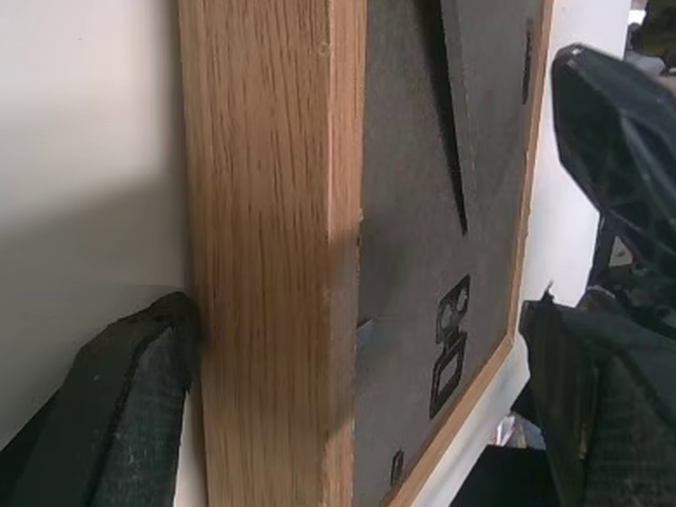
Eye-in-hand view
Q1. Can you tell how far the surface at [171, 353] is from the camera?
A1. Measured from the camera, the surface at [171, 353] is 9.0 centimetres away.

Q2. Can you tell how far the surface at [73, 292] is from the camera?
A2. Measured from the camera, the surface at [73, 292] is 8.4 centimetres away.

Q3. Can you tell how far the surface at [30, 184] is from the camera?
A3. Measured from the camera, the surface at [30, 184] is 7.8 centimetres away.

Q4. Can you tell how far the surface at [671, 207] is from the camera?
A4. Measured from the camera, the surface at [671, 207] is 17.7 centimetres away.

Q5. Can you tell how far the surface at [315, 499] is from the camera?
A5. Measured from the camera, the surface at [315, 499] is 10.8 centimetres away.

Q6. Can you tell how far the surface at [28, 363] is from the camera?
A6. Measured from the camera, the surface at [28, 363] is 8.1 centimetres away.

